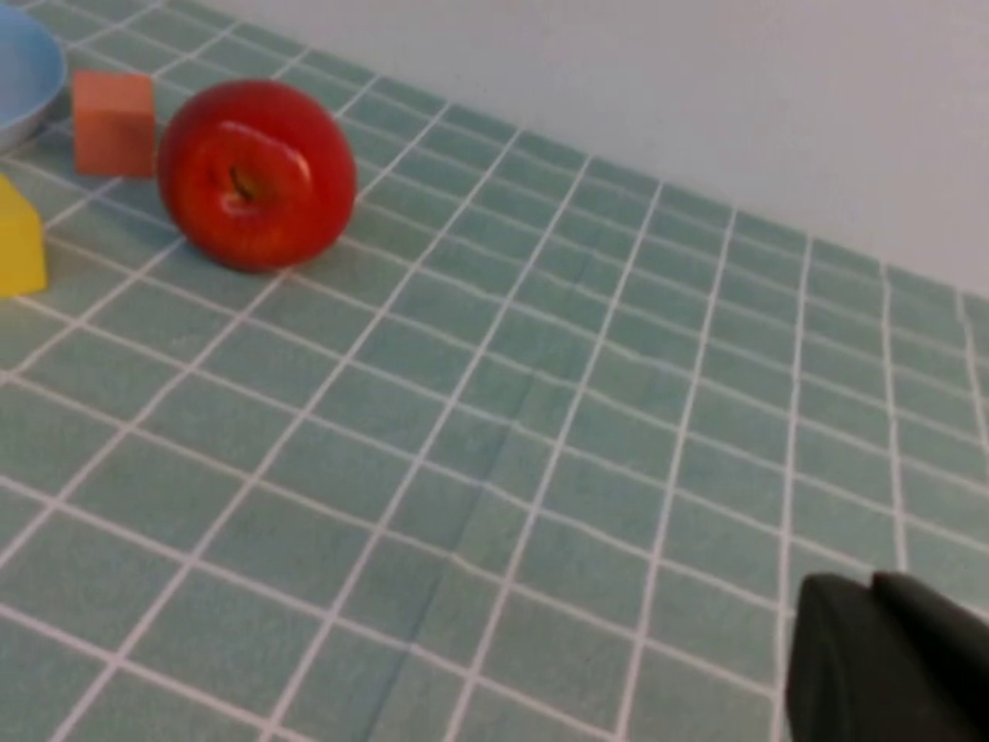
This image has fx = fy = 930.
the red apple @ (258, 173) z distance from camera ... 38.7 cm.
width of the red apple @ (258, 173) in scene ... 8.2 cm.
